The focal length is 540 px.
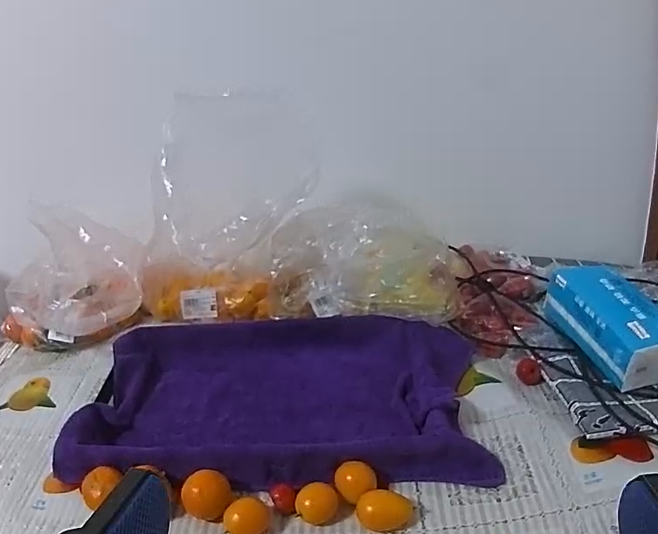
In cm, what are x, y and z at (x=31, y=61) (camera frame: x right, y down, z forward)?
(-43.3, -30.1, 64.9)

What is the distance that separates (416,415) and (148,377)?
0.29m

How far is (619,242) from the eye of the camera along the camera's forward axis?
2.398 feet

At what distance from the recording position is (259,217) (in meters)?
0.55

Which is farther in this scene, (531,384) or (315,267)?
(315,267)

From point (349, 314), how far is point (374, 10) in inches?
14.90

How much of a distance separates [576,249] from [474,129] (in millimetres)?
241

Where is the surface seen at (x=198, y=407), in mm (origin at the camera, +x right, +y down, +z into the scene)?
(-133, 137, 515)

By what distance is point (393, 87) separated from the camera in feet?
2.17

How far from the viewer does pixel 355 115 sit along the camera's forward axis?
26.75 inches

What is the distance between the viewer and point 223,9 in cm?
62.6

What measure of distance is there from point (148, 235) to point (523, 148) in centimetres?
54.0

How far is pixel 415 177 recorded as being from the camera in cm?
71.1

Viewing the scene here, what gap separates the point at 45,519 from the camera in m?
0.39

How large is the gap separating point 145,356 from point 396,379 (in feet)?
0.92

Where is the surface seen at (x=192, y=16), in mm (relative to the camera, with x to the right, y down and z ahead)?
(-182, -325, 630)

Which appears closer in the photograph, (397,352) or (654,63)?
(397,352)

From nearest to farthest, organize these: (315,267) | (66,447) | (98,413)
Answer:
1. (66,447)
2. (98,413)
3. (315,267)

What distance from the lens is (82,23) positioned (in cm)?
63.0

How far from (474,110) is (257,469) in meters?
0.51

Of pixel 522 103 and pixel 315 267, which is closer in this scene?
pixel 315 267

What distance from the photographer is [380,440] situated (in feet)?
1.35

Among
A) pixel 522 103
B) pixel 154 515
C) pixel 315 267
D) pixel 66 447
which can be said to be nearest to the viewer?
pixel 154 515
